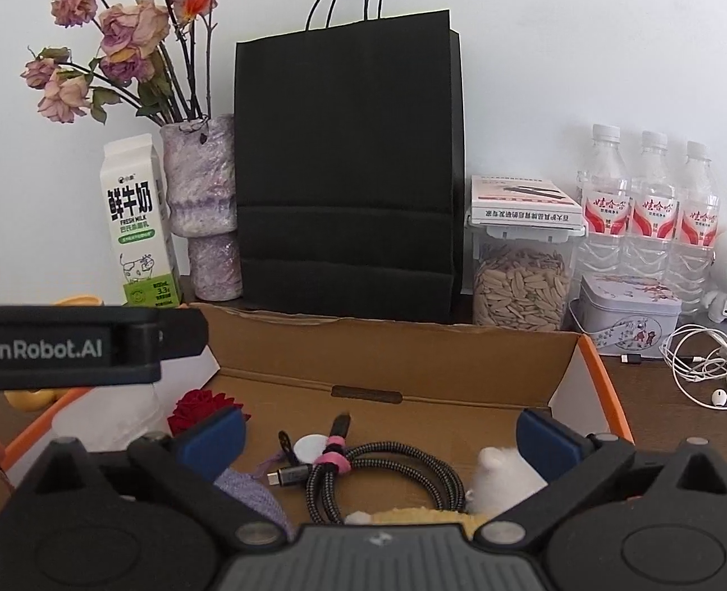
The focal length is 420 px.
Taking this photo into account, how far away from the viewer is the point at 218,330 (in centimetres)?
35.1

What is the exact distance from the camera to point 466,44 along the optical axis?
417 millimetres

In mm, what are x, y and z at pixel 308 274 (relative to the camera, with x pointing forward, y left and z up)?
(471, 62, 24)

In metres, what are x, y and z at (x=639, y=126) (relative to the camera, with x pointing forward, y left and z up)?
(0.383, -0.319, 0.203)

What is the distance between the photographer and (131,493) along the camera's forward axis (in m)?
0.076

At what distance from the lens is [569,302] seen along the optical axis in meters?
0.410

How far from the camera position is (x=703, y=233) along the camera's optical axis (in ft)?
1.168

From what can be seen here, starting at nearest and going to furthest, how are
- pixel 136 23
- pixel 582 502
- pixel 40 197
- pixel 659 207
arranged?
pixel 582 502
pixel 136 23
pixel 659 207
pixel 40 197

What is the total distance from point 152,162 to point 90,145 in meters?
0.367

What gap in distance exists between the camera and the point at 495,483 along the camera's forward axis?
17.9 centimetres

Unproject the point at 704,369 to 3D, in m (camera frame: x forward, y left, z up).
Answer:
(0.312, -0.343, -0.071)

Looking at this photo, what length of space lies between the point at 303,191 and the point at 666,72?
45.7 cm

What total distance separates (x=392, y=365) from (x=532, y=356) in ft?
0.348

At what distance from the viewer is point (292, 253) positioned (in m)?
0.471

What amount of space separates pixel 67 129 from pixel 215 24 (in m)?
0.446

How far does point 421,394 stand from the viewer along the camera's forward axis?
1.059 feet

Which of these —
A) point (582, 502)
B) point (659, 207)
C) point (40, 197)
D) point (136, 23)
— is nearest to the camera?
point (582, 502)

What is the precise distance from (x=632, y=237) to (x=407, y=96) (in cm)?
28.9

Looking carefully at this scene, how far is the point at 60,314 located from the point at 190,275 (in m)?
0.536

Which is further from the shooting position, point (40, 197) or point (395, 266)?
point (40, 197)

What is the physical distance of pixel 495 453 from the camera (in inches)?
7.86

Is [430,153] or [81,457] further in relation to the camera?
[430,153]

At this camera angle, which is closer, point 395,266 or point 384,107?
point 384,107
